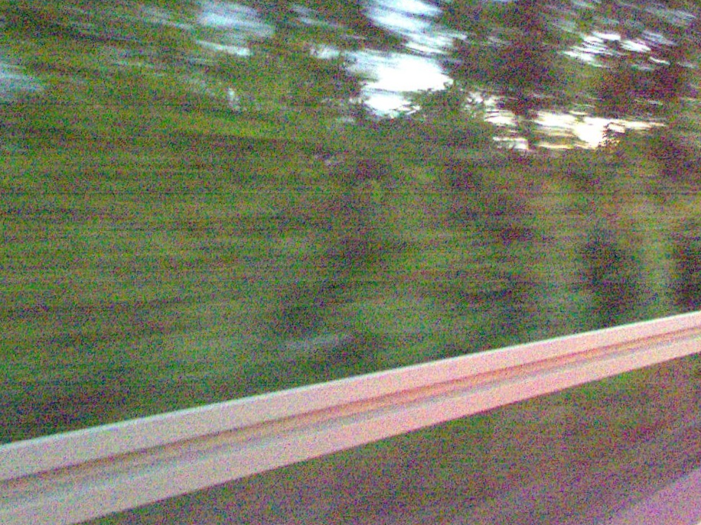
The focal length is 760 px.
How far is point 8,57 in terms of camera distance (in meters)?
4.27

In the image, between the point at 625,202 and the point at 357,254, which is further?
the point at 625,202

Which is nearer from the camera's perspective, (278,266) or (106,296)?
(106,296)

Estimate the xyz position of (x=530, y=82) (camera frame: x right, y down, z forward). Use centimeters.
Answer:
(198, -191, 840)

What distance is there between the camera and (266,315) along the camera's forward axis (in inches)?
282

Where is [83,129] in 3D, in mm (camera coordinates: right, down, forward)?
(-1800, -860, 4956)

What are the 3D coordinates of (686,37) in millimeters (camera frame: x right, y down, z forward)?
(5923, -3859, 13654)

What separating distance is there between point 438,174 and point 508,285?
156 cm

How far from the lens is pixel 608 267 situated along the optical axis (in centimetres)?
999

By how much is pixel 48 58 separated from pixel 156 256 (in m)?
1.42

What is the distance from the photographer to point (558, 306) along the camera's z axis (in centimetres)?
886

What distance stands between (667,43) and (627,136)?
4.12m

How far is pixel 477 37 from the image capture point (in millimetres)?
7659

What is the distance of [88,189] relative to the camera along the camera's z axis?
5.22 metres

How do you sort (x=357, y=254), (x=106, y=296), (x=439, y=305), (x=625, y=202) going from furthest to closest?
(x=625, y=202)
(x=439, y=305)
(x=357, y=254)
(x=106, y=296)

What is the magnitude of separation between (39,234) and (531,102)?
7.63 m

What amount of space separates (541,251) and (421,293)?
1.52 meters

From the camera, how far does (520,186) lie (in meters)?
8.66

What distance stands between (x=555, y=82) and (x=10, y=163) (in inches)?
248

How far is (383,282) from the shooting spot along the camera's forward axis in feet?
22.2

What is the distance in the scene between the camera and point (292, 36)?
6.03 meters

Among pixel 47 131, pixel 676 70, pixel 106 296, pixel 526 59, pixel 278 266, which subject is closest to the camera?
pixel 47 131
